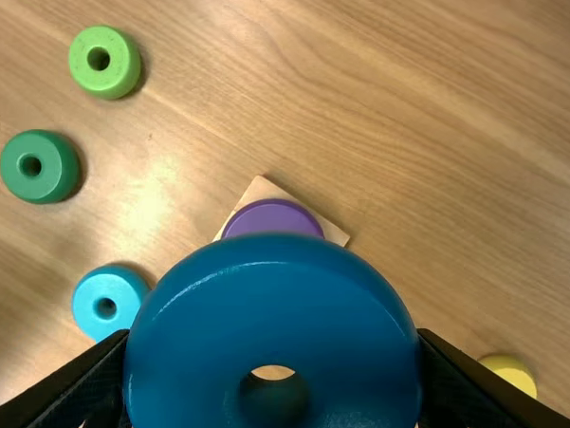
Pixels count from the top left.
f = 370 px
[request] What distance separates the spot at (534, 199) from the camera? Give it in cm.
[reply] The depth is 29.2 cm.
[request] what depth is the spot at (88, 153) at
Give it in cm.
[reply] The spot at (88, 153) sits about 29.3 cm away.
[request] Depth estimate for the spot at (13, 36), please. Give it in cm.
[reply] That's 28.6 cm.
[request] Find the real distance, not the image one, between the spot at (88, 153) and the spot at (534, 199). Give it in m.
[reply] It's about 0.356 m.
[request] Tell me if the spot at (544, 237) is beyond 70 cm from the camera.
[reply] No.
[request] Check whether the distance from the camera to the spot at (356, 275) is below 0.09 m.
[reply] Yes.
